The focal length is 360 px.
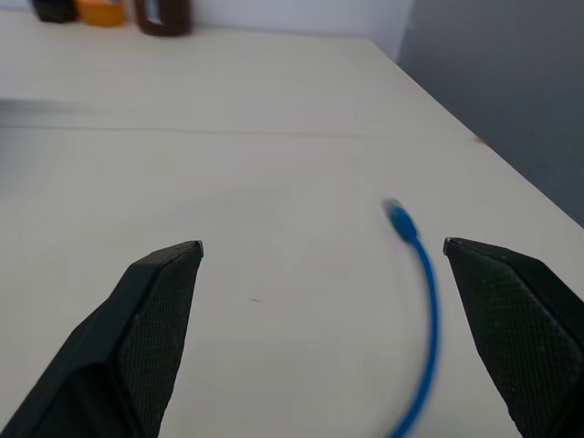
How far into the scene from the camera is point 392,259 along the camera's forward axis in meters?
0.237

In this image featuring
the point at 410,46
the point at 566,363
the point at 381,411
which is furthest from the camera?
the point at 410,46

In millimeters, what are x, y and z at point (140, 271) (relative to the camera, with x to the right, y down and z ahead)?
(-31, 10, 75)

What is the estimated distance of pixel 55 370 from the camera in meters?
0.056

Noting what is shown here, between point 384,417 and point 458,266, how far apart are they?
0.313 feet

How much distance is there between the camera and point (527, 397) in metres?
0.068

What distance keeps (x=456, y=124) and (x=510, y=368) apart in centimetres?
43.0

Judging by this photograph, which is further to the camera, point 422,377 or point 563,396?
point 422,377

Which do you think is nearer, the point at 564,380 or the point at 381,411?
the point at 564,380

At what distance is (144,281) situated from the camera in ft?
0.234

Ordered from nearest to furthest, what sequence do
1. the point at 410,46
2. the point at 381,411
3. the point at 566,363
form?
the point at 566,363 → the point at 381,411 → the point at 410,46

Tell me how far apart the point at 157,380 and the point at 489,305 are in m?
0.073

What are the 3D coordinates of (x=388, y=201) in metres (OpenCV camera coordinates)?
(0.079, -0.016, 0.289)

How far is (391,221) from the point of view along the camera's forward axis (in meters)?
0.265

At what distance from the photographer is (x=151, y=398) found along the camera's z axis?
0.069 m

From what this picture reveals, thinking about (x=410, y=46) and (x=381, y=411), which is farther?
(x=410, y=46)

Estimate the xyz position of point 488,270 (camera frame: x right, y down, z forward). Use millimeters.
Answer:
(45, 11, 80)

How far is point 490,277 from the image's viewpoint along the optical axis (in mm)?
80

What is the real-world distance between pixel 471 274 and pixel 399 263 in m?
0.149

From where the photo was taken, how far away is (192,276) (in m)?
0.096

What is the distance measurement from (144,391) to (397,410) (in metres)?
0.130

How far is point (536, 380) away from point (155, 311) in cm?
7.2

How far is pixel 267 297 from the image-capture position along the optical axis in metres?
0.199
